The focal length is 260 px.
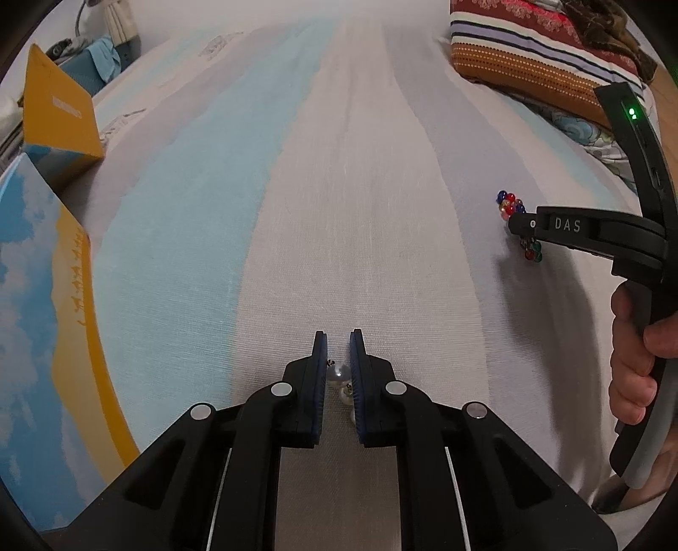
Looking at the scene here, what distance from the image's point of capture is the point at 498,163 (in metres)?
0.247

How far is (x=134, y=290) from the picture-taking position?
0.143 meters

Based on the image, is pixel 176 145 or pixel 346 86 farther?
pixel 346 86

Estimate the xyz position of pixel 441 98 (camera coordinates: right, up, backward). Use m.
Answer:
(0.180, 0.311, -0.347)

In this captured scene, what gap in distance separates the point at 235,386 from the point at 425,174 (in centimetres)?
22.2

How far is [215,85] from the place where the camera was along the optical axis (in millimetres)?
344

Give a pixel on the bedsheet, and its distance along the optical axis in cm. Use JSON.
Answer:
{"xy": [339, 191], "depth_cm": 19.4}

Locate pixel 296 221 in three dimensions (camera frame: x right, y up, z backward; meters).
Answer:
(-0.028, 0.039, -0.176)

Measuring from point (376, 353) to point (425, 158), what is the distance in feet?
0.639

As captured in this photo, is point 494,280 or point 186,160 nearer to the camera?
point 494,280

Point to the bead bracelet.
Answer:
[511, 206]

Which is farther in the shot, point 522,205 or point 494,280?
point 522,205

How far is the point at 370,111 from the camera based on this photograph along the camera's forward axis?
28.2 centimetres

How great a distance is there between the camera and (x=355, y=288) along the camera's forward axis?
0.155 metres

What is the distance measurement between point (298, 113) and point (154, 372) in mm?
302

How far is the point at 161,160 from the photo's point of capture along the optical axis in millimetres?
217

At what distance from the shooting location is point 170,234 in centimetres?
16.6

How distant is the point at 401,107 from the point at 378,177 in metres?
0.188

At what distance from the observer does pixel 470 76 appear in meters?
0.468
